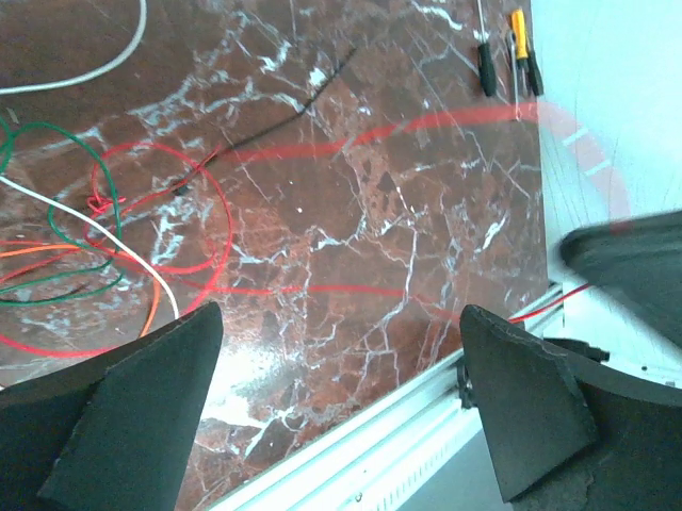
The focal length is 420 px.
Prompt: Between the point at [435, 413] and the point at [547, 470], how far is it, in meters?
Response: 0.445 m

Prompt: Verify: the point at [585, 394] has smaller depth from the camera than the point at [435, 413]. Write 1 for yes and 0 for no.
Response: 1

Prompt: What is the depth value of the point at [14, 340], in meters?
Response: 0.222 m

